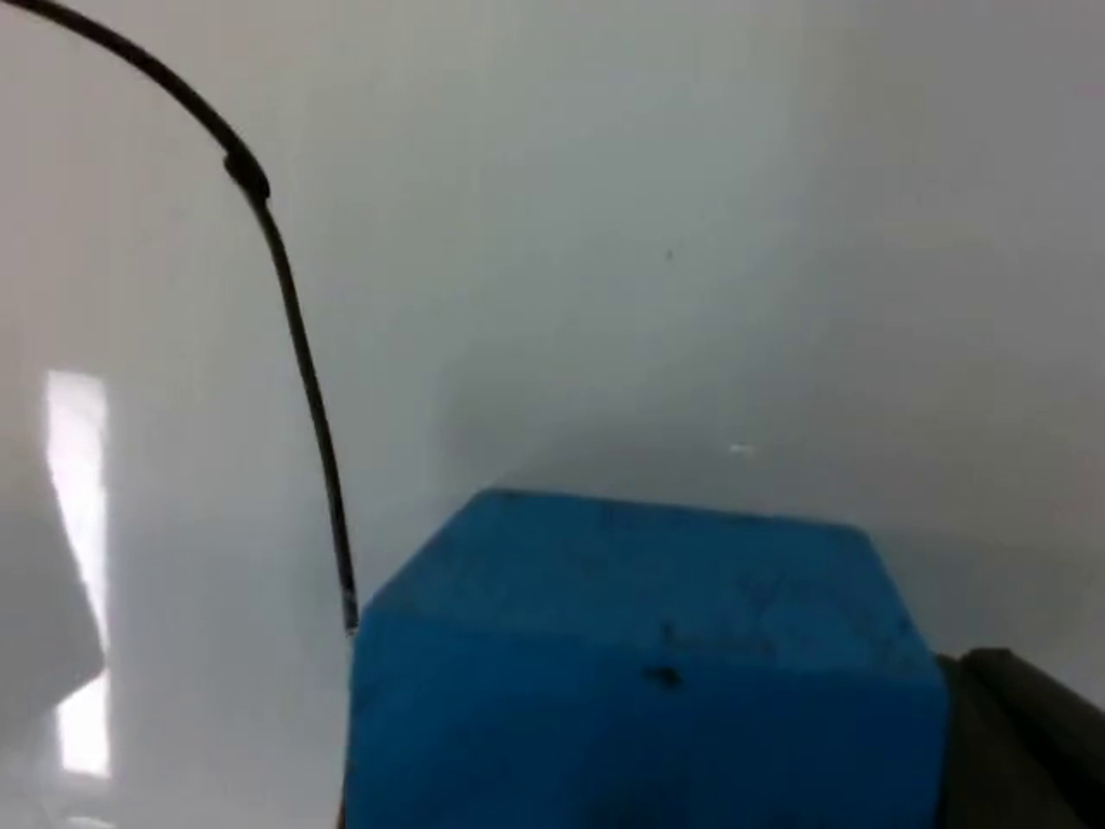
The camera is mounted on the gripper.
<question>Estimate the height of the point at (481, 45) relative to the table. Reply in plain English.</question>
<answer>Its height is 0 millimetres.</answer>
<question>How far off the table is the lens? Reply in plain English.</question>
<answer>The camera is at 140 millimetres.</answer>
